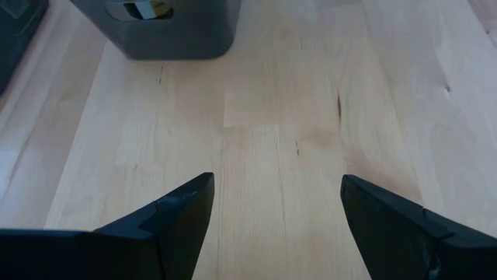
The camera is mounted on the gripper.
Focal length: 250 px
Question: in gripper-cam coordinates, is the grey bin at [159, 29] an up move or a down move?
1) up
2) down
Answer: 1)

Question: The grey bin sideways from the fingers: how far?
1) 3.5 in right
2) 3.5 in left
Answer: 2)

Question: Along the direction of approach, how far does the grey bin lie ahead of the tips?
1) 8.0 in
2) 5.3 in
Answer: 2)

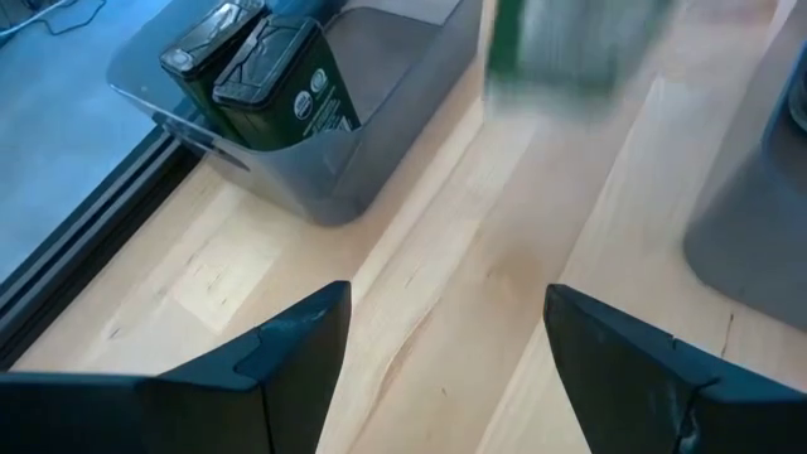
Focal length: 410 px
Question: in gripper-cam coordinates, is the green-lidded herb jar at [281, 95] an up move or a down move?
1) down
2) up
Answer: 2)

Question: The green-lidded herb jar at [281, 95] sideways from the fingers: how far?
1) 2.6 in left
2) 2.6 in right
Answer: 1)

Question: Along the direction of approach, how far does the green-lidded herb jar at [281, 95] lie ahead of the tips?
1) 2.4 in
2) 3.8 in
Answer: 2)

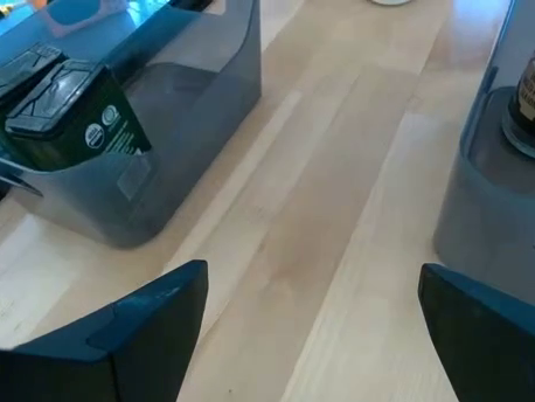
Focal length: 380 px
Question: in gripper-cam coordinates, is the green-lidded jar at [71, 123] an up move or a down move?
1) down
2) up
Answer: 2)

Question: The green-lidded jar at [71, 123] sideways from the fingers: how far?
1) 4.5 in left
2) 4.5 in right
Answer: 1)

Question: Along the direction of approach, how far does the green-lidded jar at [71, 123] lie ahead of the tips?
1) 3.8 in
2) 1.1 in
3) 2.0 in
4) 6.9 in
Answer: 1)

